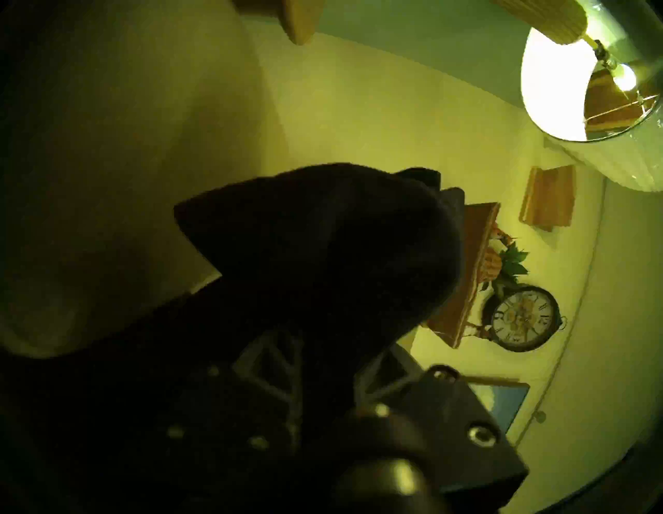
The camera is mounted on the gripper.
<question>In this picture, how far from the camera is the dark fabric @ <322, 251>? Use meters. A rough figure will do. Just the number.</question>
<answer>0.1</answer>
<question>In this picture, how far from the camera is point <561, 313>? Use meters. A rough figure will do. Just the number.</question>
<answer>1.3</answer>
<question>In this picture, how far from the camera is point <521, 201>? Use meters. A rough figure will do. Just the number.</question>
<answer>1.2</answer>
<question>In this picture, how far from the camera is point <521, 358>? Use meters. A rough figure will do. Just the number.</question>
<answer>1.3</answer>
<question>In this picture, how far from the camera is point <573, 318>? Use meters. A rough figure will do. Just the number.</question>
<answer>1.3</answer>
